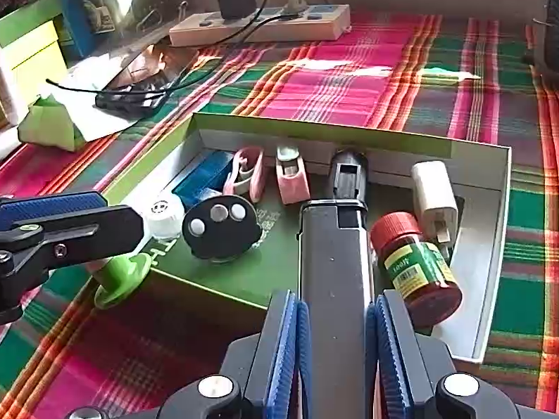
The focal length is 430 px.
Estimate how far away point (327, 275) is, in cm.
12.5
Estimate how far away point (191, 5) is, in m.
0.741
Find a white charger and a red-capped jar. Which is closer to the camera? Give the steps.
White charger: pixel (434, 200), depth ≈ 22.3 cm
Red-capped jar: pixel (430, 292), depth ≈ 18.5 cm
Depths: 18.5 < 22.3
Answer: red-capped jar
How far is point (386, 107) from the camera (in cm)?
37.1
